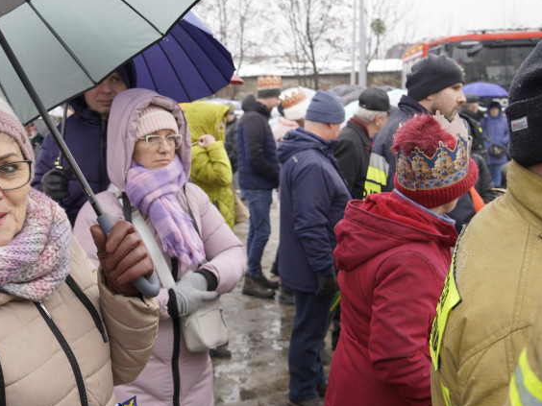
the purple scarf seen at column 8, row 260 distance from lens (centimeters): 133.4
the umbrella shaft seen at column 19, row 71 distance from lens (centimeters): 145.7
